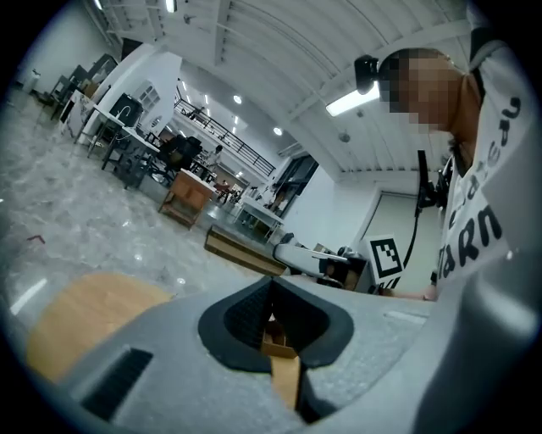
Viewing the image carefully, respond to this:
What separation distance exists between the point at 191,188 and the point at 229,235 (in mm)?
1061

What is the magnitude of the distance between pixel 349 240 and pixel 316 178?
2529mm

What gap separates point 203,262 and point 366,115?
118.88 inches

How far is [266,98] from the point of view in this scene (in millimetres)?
2014

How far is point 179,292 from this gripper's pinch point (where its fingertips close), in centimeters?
118.5

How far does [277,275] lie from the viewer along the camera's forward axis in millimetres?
2219

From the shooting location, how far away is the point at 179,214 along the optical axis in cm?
182.7

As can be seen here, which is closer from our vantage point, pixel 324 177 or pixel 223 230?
pixel 223 230

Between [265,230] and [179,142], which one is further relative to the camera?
[265,230]

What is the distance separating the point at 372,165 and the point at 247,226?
3.519 m

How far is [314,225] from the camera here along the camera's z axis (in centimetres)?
308.8

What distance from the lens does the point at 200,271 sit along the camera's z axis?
120.8 cm

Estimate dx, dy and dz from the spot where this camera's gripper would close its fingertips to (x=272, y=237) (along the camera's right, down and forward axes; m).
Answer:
(-0.002, 0.677, 3.627)

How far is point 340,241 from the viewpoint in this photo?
7.437 ft

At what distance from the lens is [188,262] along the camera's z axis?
3.960 ft

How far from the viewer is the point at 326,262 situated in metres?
0.162

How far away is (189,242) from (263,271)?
4.205 ft

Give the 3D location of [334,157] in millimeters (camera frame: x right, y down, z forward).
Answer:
(1490, -1328, 2711)

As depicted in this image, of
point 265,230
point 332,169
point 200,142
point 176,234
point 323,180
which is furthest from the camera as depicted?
point 265,230

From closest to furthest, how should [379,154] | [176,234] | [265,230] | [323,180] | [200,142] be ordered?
1. [176,234]
2. [379,154]
3. [200,142]
4. [323,180]
5. [265,230]

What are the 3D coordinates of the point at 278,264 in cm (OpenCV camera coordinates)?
(13.0, 107.8, 259.0)

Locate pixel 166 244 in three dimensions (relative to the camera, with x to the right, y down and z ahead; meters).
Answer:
(-1.194, 0.356, 1.182)

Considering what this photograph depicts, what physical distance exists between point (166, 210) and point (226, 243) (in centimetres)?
119.6

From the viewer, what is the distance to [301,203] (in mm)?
4006

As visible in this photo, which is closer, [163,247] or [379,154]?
[163,247]

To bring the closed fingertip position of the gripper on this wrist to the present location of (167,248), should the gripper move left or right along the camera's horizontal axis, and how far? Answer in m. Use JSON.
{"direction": "left", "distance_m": 1.151}

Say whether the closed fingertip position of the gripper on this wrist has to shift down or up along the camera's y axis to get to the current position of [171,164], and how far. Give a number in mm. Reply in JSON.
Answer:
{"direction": "up", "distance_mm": 1011}
